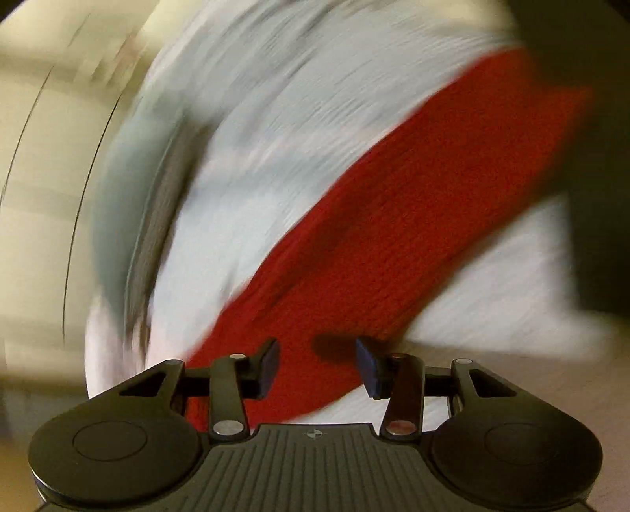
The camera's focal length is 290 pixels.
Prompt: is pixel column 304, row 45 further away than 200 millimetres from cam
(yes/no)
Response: Yes.

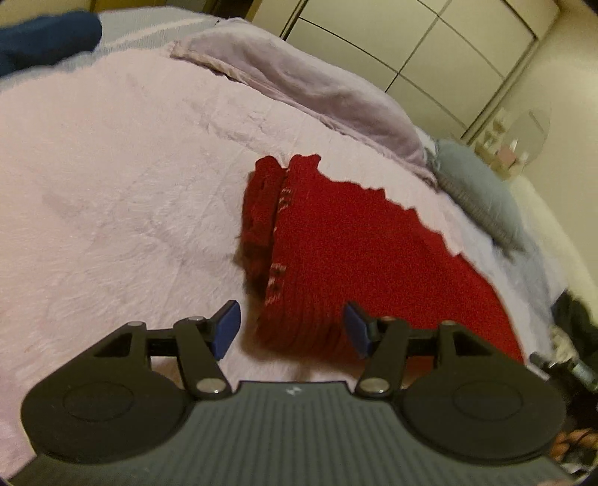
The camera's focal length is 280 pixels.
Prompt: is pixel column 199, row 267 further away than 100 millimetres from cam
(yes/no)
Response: Yes.

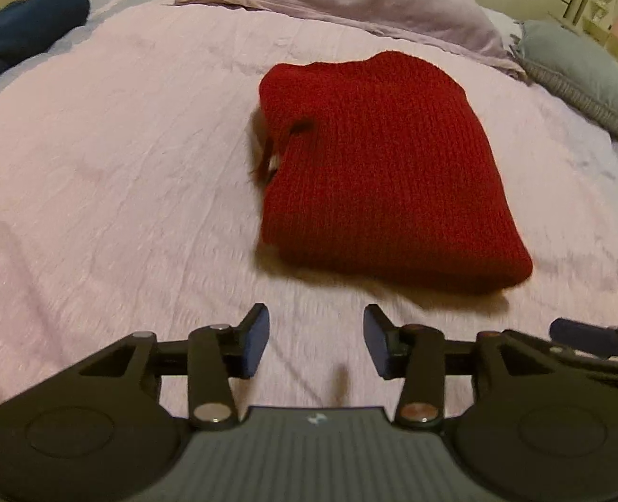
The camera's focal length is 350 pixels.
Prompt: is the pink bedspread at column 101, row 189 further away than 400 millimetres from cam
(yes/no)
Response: No.

